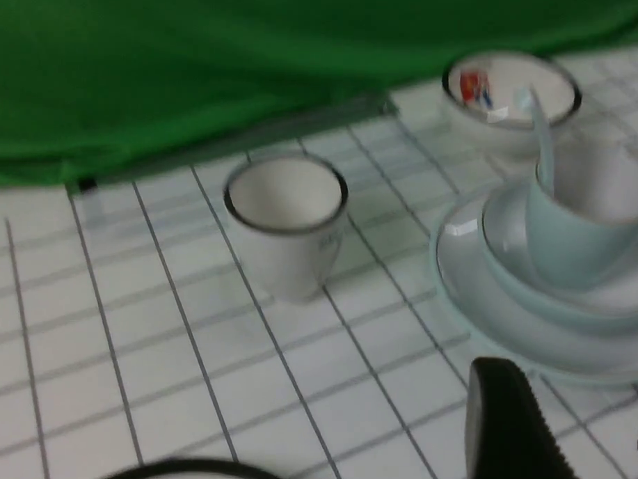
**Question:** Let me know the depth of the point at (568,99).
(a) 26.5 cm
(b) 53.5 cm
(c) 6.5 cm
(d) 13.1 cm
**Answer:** b

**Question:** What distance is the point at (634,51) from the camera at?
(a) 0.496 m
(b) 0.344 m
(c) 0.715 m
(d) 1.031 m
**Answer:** c

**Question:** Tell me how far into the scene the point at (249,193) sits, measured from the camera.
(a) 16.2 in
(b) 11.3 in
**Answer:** a

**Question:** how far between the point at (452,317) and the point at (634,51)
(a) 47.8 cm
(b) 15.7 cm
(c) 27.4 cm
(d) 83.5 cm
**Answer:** a

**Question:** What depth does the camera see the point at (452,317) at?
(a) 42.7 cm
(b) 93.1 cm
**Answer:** a

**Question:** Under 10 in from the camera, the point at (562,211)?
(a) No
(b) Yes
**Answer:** a

